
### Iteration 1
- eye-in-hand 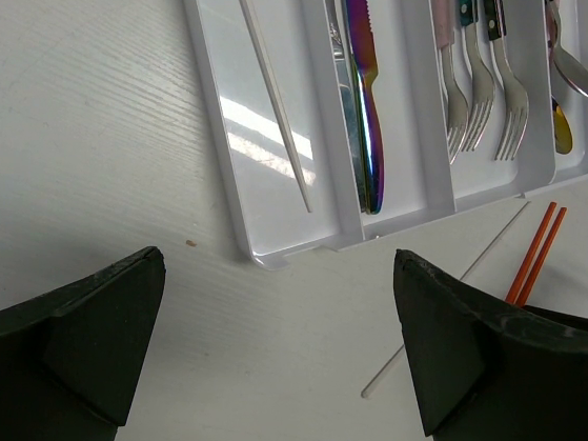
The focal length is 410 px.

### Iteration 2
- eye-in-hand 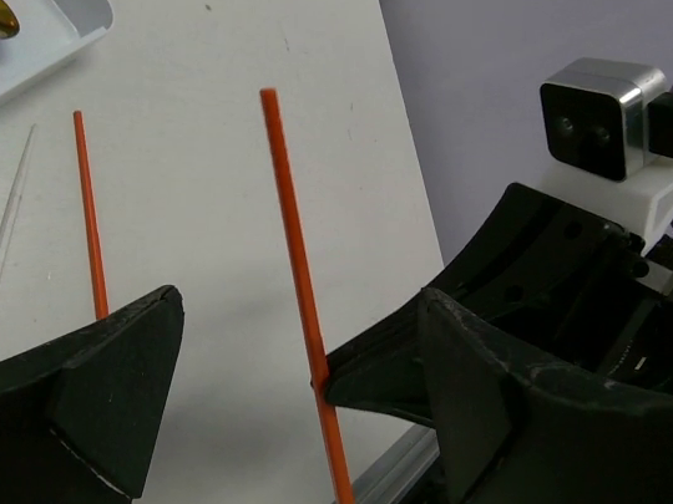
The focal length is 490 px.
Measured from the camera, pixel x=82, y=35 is 33 centimeters away.
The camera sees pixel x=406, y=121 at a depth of 76 centimeters.
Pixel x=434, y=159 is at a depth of 82 centimeters.
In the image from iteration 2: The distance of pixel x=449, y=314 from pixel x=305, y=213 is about 40 centimeters.
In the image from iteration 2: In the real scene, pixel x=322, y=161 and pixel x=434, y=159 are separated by 33 centimeters, point to point.
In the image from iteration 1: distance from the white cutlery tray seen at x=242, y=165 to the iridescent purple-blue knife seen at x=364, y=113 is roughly 10 centimeters
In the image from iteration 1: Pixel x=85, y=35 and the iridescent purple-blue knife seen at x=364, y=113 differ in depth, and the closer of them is pixel x=85, y=35.
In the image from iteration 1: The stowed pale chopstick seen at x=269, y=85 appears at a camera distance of 28 centimeters.
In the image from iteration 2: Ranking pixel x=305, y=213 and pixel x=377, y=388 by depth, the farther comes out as pixel x=305, y=213.
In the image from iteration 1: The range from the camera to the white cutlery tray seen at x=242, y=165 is 28 centimeters.
